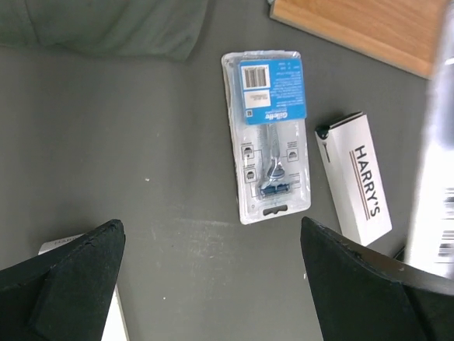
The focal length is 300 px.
Determine the axial distance between the fingertips and the dark cloth near 112,27. Give it in millimeters.
162 mm
Would you say the dark cloth near 112,27 is left or right of the gripper?
left
